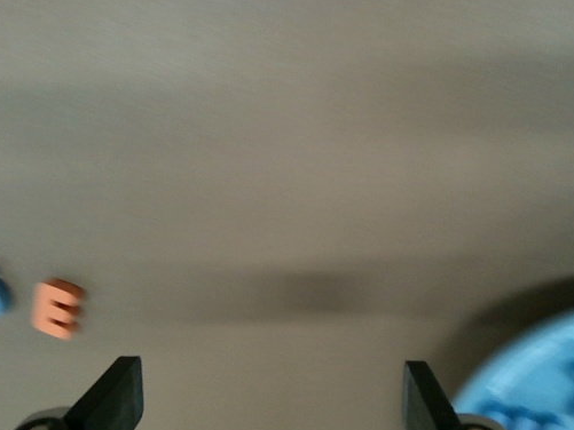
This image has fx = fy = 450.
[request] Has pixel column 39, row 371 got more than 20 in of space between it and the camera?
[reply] No
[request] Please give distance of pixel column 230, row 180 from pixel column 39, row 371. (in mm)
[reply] 177 mm
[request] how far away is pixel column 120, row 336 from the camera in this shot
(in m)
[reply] 0.254 m
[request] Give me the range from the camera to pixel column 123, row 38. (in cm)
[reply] 20.1 cm
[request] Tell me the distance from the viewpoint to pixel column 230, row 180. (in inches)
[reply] 8.4 in
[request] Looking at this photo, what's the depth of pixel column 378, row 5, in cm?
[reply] 17.9 cm
